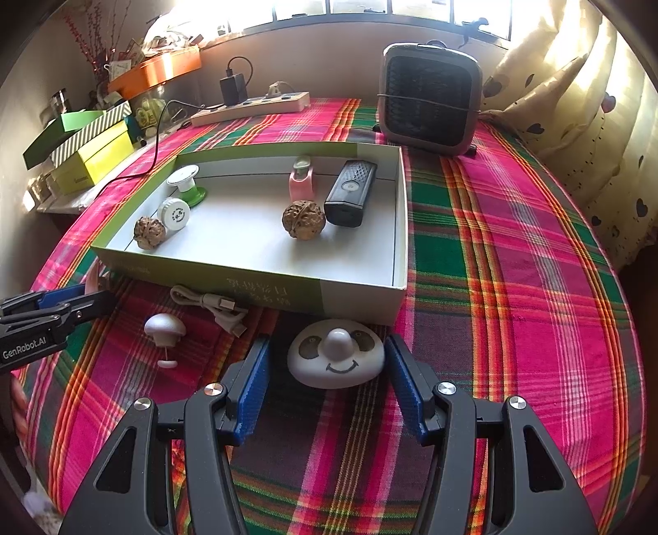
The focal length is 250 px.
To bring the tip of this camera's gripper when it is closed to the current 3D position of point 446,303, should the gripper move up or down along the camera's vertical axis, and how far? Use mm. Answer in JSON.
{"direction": "up", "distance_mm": 20}

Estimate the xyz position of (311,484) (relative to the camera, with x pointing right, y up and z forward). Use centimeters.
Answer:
(-0.7, -9.3, 8.4)

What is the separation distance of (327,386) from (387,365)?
1.21 inches

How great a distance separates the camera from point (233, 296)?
0.444 feet

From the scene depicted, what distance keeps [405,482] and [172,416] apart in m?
0.099

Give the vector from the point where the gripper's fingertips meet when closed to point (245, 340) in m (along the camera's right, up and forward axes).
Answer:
(-0.046, 0.001, 0.002)

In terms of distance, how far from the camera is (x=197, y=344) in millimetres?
130

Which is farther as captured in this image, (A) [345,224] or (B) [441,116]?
(B) [441,116]

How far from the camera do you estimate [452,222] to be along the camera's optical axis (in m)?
0.179

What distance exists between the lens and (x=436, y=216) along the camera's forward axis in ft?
0.605

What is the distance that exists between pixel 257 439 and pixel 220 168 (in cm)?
24.7

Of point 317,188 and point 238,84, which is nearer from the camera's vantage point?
point 317,188

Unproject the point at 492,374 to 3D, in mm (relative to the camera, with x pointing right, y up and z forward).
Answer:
(89, -53, 108)

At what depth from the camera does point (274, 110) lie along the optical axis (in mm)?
388

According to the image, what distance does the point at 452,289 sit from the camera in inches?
5.62

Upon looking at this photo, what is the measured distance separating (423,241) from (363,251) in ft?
0.150

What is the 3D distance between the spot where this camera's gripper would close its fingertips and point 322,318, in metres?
0.016

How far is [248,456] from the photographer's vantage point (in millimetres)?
93

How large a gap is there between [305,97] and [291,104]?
1.70 inches

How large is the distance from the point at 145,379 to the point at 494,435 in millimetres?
176

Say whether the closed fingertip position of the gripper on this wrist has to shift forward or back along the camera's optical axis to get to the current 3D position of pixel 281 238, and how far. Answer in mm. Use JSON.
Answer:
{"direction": "forward", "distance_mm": 45}

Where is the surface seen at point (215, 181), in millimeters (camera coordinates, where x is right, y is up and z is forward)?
(-117, 100, 236)

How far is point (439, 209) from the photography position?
19.1 centimetres

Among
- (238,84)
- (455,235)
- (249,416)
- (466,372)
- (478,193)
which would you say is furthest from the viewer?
(238,84)

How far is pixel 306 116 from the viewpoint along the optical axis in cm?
36.1

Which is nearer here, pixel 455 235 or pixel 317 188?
pixel 455 235

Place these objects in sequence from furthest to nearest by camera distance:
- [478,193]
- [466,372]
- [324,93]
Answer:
[324,93]
[478,193]
[466,372]
